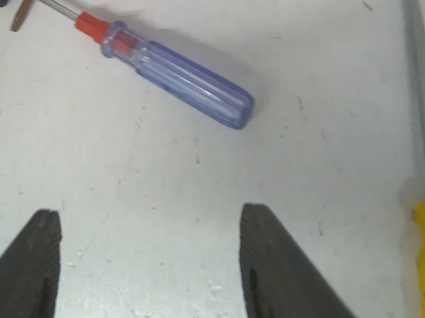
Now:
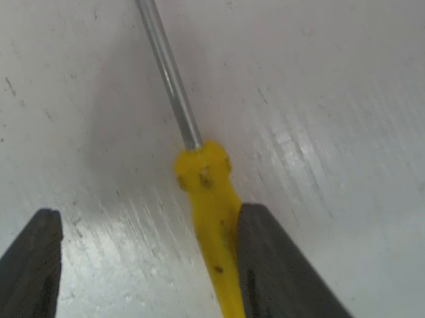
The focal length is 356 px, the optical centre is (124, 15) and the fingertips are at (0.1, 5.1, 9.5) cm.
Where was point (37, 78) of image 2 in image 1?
[322, 105]
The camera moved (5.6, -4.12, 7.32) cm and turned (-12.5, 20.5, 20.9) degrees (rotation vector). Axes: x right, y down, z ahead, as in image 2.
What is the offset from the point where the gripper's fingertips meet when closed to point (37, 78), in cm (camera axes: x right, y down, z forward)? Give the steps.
Match in image 1: (322, 105)
Lens distortion: small
With the camera's turn undone = (322, 105) rotated by (12.5, -20.5, -20.9) degrees = (181, -24)
Disparity in x = 181 - 37 = 144 px
Pixels from centre = 181 - 124 = 57 px
Depth = (focal length × move right - pixels from centre × move ahead) / disparity = (356 × 5.6 - 57 × 7.32) / 144 = (1993.6 - 417.24) / 144 = 1576.36 / 144 = 10.9 cm
Right of the camera = (x - centre x) × depth / focal length = (37 - 124) × 10.9 / 356 = -2.7 cm
Down from the camera = (y - centre y) × depth / focal length = (78 - 15) × 10.9 / 356 = 1.9 cm
Offset = (right, down, depth) - fingertips = (-2.7, 1.9, 10.9) - (0.1, 5.1, 9.5) = (-2.8, -3.2, 1.4) cm
Between the fingers? no
